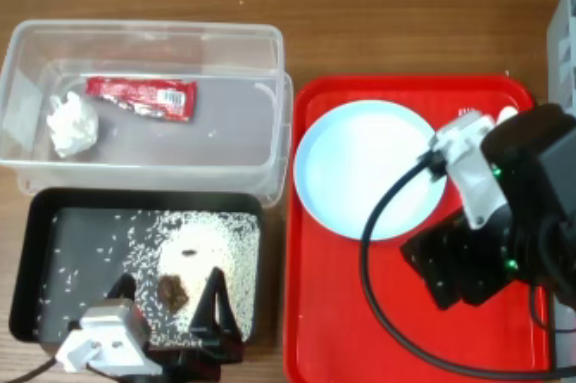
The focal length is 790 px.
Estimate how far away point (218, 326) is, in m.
0.689
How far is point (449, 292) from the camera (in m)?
0.616
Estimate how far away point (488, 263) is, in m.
0.593
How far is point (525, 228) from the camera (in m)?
0.548
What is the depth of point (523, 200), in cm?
49.7
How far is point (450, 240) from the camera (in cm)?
58.0
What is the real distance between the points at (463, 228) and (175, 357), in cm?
27.7
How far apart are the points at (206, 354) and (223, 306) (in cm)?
4.7
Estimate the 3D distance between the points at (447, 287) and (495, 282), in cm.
3.8
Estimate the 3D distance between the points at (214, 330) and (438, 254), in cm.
21.5
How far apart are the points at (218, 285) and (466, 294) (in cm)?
25.1
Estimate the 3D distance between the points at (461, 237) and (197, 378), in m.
0.294
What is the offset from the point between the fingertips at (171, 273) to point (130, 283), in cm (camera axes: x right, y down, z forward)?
-4.4, 1.0, 1.5
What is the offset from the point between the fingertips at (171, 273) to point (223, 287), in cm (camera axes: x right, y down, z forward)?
5.3, 1.3, -1.6
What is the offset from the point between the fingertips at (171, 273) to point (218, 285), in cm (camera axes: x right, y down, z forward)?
5.0, 1.1, -2.6
